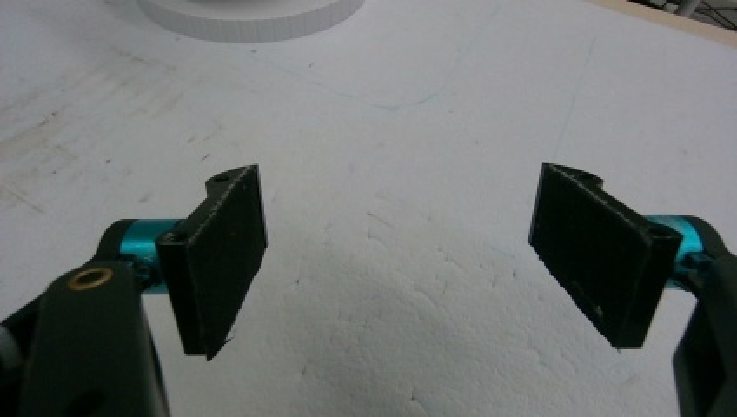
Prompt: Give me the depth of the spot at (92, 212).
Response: Around 15.8 cm

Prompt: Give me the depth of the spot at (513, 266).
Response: Around 15.6 cm

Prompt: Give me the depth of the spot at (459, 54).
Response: Around 24.2 cm

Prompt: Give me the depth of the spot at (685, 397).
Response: Around 6.6 cm

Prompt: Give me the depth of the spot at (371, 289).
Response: Around 14.6 cm

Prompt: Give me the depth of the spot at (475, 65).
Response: Around 23.6 cm

